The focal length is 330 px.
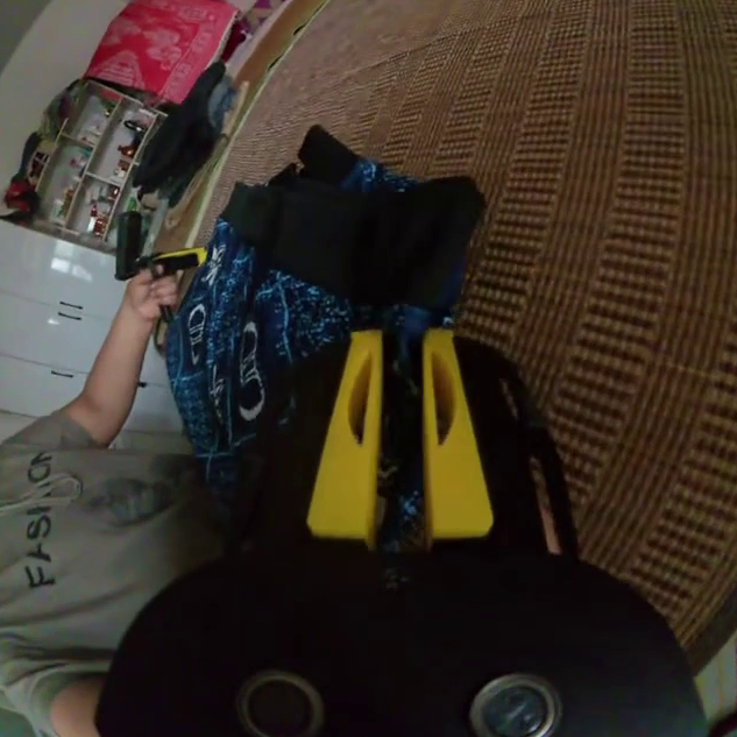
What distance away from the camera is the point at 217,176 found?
27.50 inches

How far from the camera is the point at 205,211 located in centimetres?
70.7

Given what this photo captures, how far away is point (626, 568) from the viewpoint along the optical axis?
10.6 cm

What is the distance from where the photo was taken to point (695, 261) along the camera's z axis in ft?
0.314

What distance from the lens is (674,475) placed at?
0.099 metres

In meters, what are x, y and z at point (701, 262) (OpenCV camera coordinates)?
(0.150, -0.044, 0.094)

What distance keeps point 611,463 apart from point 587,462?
1.2cm

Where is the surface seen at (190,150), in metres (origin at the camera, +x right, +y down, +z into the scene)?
(-0.518, -0.580, 0.724)

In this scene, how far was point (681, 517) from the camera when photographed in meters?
0.093

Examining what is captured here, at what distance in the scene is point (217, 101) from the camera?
62.9cm

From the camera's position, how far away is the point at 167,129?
2.266ft

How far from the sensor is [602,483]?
12.3cm

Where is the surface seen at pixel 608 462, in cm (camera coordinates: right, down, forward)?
(10.7, 4.6, 12.3)
